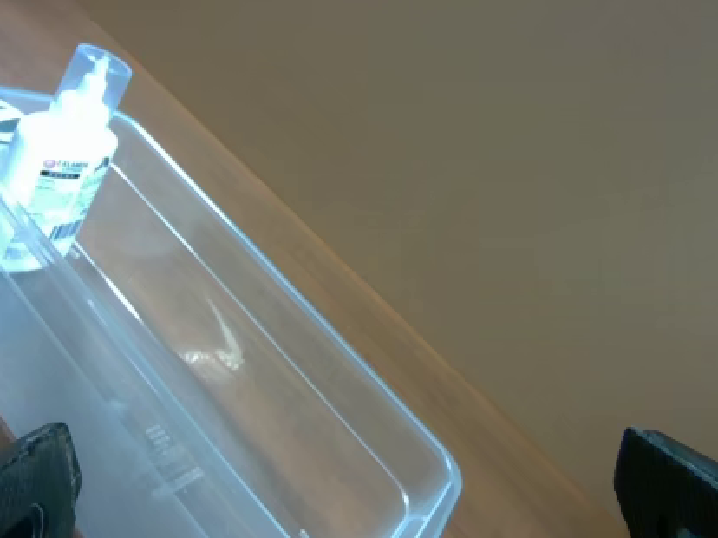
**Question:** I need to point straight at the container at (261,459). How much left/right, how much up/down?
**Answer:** 64 mm left; 193 mm down

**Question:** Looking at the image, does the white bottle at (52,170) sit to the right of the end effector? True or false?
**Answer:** false

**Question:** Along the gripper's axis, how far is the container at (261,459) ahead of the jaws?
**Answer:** 191 mm

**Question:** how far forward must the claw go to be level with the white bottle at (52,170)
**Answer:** 224 mm

